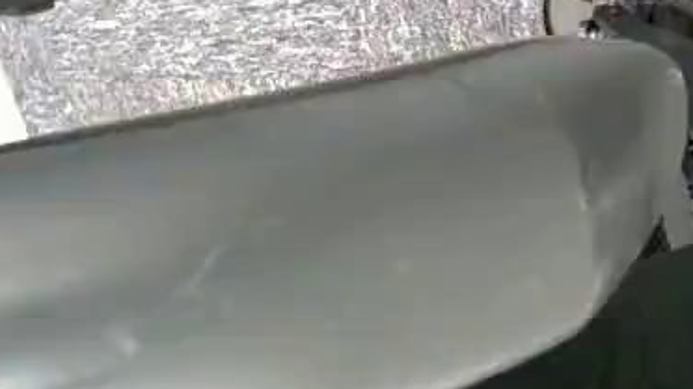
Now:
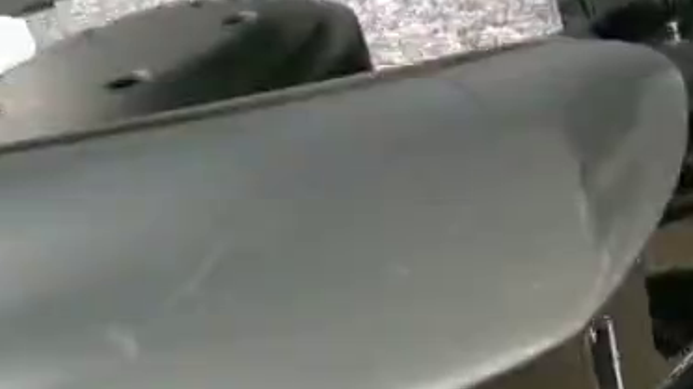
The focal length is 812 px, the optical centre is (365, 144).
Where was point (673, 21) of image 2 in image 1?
out of view
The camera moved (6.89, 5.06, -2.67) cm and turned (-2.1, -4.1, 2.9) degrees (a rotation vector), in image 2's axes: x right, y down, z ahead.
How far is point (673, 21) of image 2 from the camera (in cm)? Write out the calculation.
Same point in image 1: out of view, so can't triangulate
Depth by eye ≈ 27.9 cm
